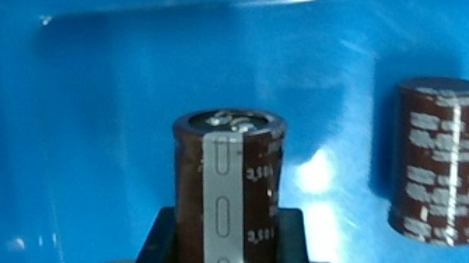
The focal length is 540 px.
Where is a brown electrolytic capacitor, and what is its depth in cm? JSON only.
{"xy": [228, 154], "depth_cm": 13.1}
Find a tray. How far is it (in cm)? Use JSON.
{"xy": [58, 49], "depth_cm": 17.0}
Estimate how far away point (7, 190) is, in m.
0.162
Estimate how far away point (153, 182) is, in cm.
17.9
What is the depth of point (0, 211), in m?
0.159
